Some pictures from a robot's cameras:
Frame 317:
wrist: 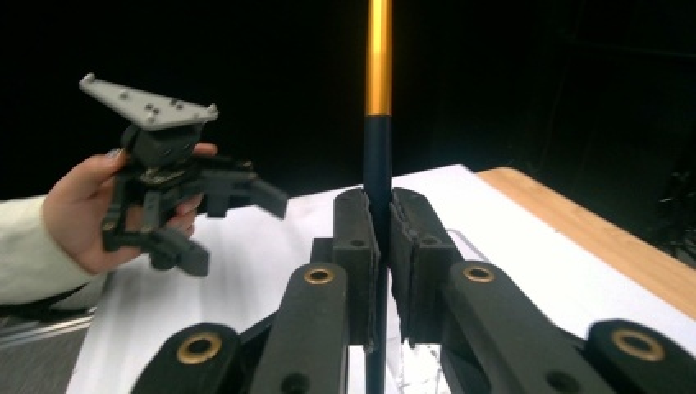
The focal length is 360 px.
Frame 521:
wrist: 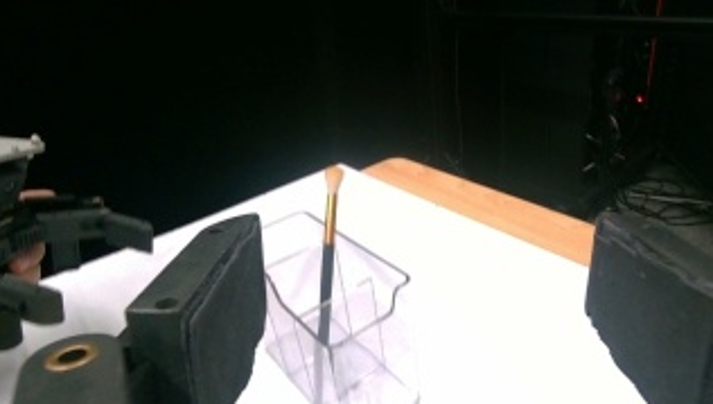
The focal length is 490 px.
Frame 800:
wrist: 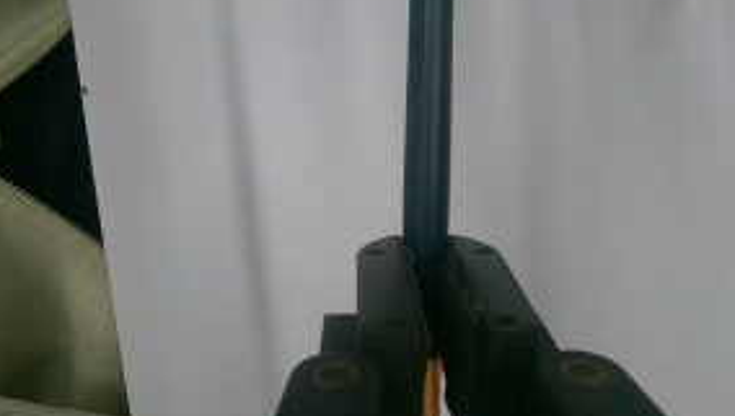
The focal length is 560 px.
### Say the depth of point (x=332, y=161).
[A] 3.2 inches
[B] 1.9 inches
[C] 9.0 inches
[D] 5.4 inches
C

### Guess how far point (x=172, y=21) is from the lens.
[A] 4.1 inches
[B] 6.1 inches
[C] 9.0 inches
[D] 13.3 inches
C

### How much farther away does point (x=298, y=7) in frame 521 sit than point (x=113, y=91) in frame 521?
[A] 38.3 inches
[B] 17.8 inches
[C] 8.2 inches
C

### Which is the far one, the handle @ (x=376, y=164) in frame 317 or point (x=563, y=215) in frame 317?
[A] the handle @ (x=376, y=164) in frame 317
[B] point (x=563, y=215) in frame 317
B

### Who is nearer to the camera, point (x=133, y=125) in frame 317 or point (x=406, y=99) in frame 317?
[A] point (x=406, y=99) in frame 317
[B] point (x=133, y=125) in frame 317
B

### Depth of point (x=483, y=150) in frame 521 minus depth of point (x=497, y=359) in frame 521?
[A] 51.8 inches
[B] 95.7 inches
A

